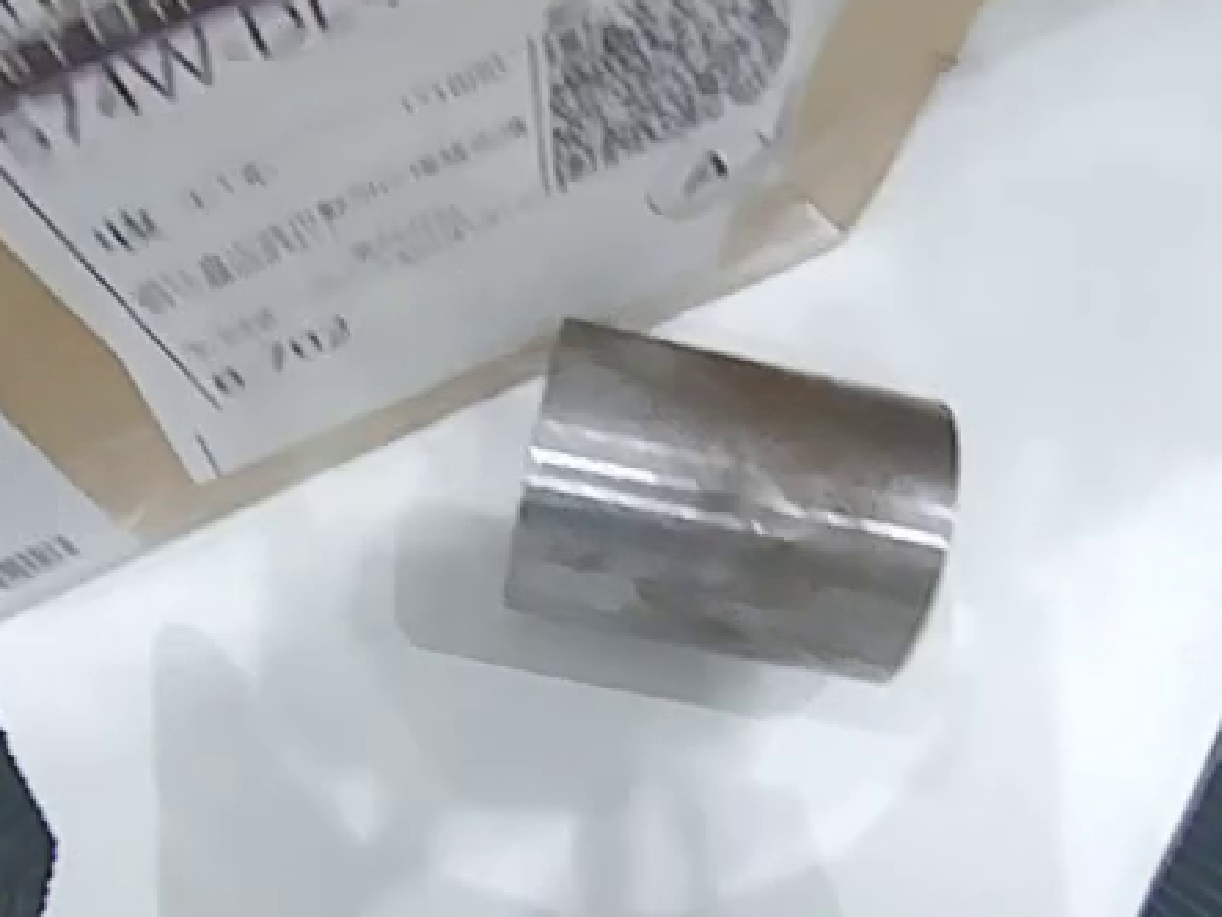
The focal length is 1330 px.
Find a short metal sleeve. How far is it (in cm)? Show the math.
Position in the image: (736, 535)
Edges: (527, 463), (945, 559)
Span in the image = √((945 - 527)² + (559 - 463)²) = 429 px
Actual span ≈ 4.9 cm
Distance = focal length × actual span / span in the image = 1330 × 4.9 / 429 = 15.2 cm
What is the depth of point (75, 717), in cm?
16.8
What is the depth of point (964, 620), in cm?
18.1
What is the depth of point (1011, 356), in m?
0.190
